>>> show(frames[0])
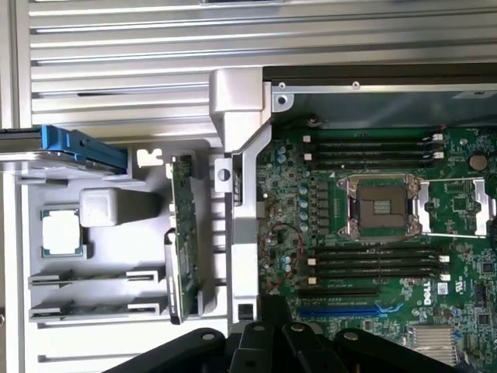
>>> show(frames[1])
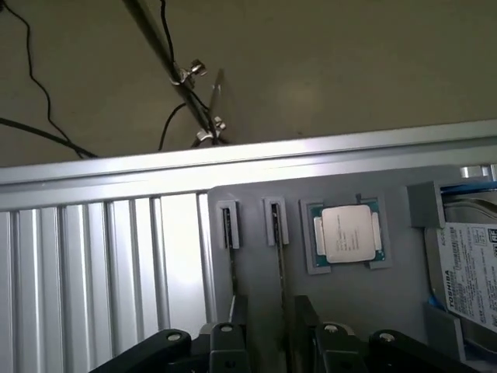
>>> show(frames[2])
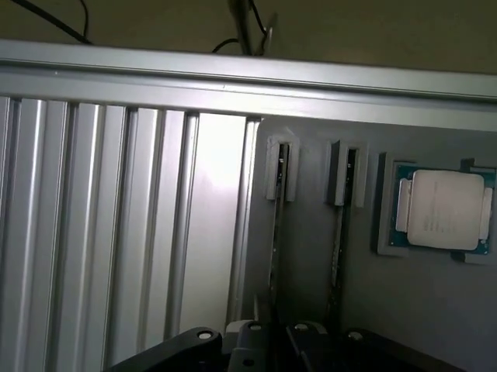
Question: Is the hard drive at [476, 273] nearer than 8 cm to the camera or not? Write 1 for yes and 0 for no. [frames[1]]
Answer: 0

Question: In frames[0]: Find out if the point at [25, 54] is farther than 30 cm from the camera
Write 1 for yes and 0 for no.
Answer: 1

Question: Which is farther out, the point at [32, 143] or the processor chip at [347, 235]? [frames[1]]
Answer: The point at [32, 143].

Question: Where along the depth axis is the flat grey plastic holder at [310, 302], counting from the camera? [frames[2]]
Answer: 18.5 cm.

